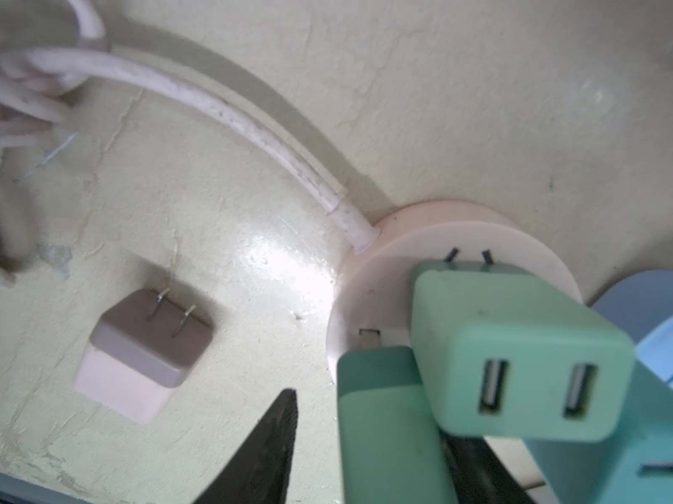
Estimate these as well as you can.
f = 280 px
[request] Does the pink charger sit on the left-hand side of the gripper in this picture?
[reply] yes
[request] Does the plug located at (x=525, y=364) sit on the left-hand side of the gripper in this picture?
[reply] no
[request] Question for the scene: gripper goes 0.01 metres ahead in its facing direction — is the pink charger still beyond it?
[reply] yes
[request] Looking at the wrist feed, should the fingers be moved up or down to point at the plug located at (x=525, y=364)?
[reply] up
